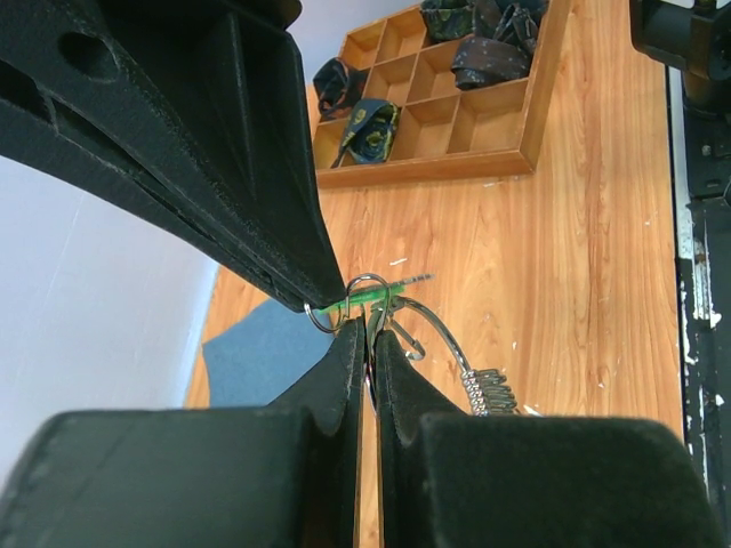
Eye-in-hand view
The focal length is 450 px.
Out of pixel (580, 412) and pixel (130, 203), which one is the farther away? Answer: pixel (580, 412)
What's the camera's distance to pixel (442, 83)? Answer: around 61.2 centimetres
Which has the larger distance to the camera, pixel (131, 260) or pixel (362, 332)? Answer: pixel (131, 260)
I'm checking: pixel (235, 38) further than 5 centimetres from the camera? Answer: yes
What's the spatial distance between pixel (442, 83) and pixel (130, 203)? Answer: around 58.5 centimetres
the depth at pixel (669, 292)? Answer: around 37.4 centimetres
